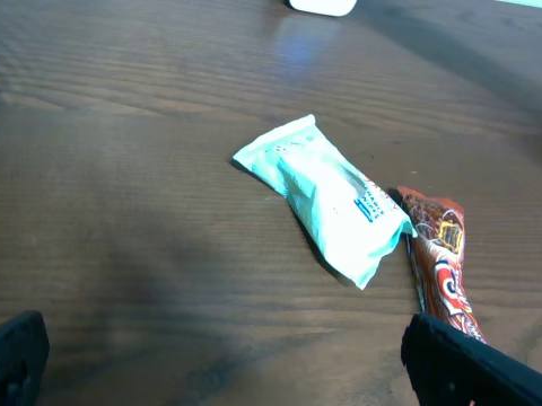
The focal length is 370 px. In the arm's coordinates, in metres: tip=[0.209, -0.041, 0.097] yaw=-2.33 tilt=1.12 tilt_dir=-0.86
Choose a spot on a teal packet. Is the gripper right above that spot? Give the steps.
Teal packet: pixel (351, 215)
Spot straight below the gripper: (176, 402)
Error right in the picture ≈ 0.097 m
Error up in the picture ≈ 0.102 m
Picture right, in the arm's axes = (cos(yaw), sin(yaw)) = (cos(-2.33), sin(-2.33)) = (-0.688, -0.725)
Picture up, in the arm's axes = (-sin(yaw), cos(yaw)) = (0.725, -0.688)
Move = error right × picture right + error up × picture up = 0.097 × (-0.688, -0.725) + 0.102 × (0.725, -0.688) = (0.007, -0.141) m
Goal = tip + move = (0.209, -0.041) + (0.007, -0.141) = (0.216, -0.182) m
Length of the move = √(0.007² + (-0.141)²) = 0.141 m
Lined up (within 0.02 m)? 0.141 ≥ 0.02, so no
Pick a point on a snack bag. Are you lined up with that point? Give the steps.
Snack bag: pixel (437, 213)
Spot straight below the gripper: (176, 402)
Error right in the picture ≈ 0.169 m
Error up in the picture ≈ 0.118 m
Picture right, in the arm's axes = (cos(yaw), sin(yaw)) = (cos(-2.33), sin(-2.33)) = (-0.688, -0.725)
Picture up, in the arm's axes = (-sin(yaw), cos(yaw)) = (0.725, -0.688)
Move = error right × picture right + error up × picture up = 0.169 × (-0.688, -0.725) + 0.118 × (0.725, -0.688) = (-0.031, -0.204) m
Goal = tip + move = (0.209, -0.041) + (-0.031, -0.204) = (0.178, -0.245) m
Length of the move = √((-0.031)² + (-0.204)²) = 0.206 m
Lined up (within 0.02 m)? 0.206 ≥ 0.02, so no
